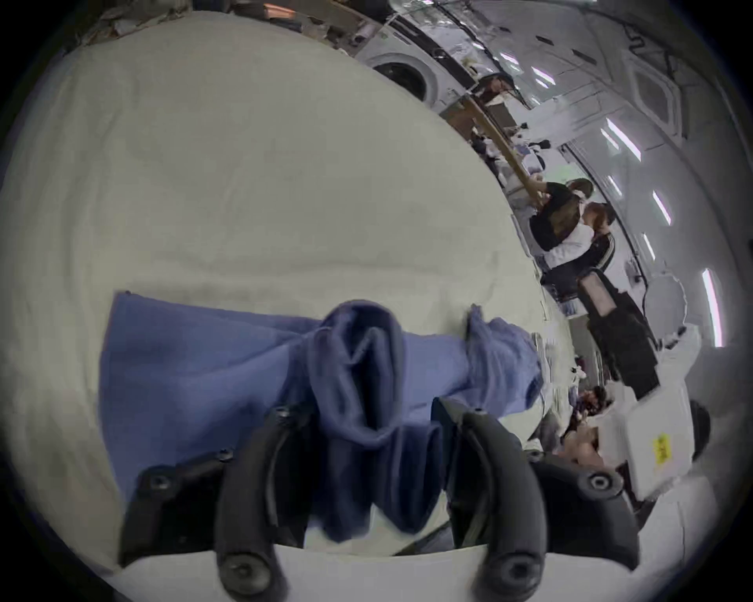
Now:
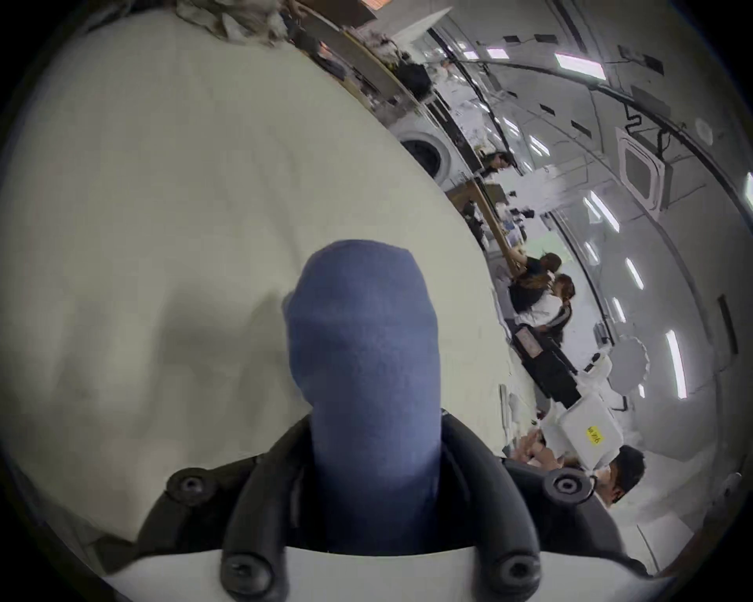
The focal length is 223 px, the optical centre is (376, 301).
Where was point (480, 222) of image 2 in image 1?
[494, 157]
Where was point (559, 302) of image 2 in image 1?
[591, 232]
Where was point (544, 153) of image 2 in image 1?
[550, 83]
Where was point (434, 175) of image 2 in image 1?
[423, 98]
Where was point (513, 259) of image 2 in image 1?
[534, 188]
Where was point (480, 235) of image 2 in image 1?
[496, 170]
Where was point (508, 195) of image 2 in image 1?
[519, 127]
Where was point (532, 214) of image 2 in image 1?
[547, 145]
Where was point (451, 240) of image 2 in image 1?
[438, 143]
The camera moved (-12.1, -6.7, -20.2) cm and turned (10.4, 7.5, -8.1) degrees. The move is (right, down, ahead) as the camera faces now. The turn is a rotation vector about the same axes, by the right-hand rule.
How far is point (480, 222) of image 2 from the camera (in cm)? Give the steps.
Match in image 1: (494, 157)
Lens distortion: too large to triangulate
Depth by eye ≈ 409.4 cm
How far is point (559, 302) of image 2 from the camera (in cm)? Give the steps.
Match in image 1: (591, 232)
Lens distortion: too large to triangulate
Depth by eye ≈ 170.4 cm
